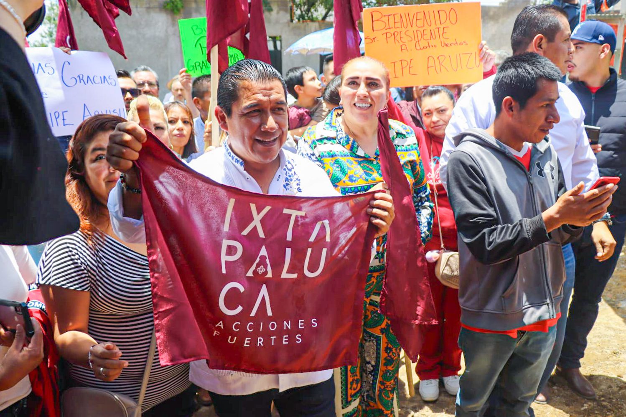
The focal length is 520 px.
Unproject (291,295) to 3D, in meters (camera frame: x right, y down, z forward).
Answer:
(-0.08, 0.33, 1.97)

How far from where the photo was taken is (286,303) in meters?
1.96

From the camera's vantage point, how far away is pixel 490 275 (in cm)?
237

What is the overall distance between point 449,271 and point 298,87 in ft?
11.2

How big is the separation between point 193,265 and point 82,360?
1.88 feet

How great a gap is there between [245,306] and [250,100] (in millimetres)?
793

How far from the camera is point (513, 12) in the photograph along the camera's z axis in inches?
595

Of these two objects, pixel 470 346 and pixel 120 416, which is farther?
pixel 470 346

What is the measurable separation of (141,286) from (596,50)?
11.3ft

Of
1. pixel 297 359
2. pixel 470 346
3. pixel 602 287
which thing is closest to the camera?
pixel 297 359

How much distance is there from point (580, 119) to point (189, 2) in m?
15.7

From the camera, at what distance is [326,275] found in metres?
2.04

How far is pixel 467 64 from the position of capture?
13.4 ft

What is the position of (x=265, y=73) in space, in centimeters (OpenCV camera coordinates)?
(-19, -54, 208)

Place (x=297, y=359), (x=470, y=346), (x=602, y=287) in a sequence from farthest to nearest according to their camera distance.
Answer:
(x=602, y=287), (x=470, y=346), (x=297, y=359)

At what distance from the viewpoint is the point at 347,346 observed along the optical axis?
2078mm

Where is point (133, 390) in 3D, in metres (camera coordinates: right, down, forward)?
(-0.76, 0.77, 2.20)

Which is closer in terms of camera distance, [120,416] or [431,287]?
[120,416]

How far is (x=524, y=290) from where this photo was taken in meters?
2.34

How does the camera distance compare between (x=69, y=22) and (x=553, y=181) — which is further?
(x=69, y=22)

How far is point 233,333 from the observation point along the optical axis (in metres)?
1.88

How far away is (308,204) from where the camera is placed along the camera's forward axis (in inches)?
79.0

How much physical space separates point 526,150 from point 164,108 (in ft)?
9.45
